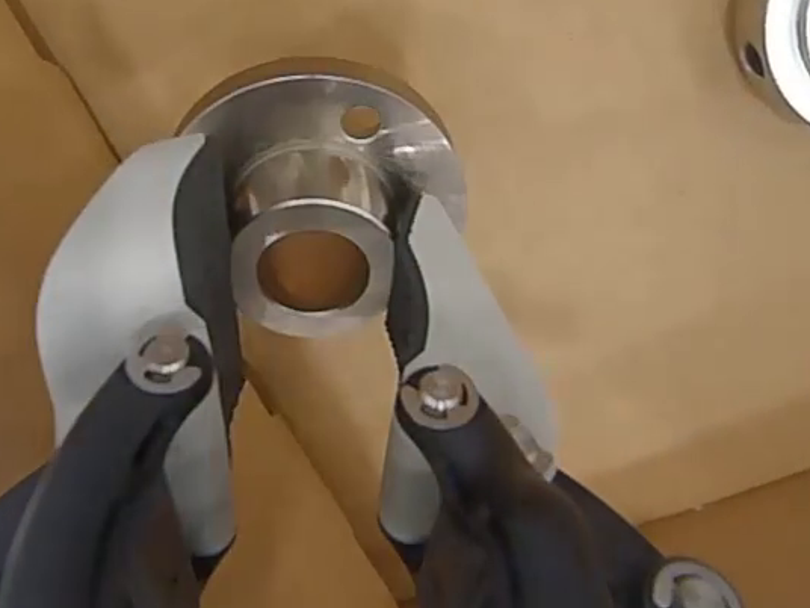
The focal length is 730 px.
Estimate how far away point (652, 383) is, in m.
0.167
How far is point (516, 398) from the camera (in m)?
0.095
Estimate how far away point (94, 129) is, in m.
0.158
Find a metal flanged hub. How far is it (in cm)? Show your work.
Location: (324, 147)
Edges: (293, 63), (374, 314)
Span in pixels = sqrt((374 - 293)^2 + (314 - 63)^2) = 264 px
True span: about 4.7 cm
Depth = focal length * true span / span in pixels = 730 * 4.7 / 264 = 13.0 cm
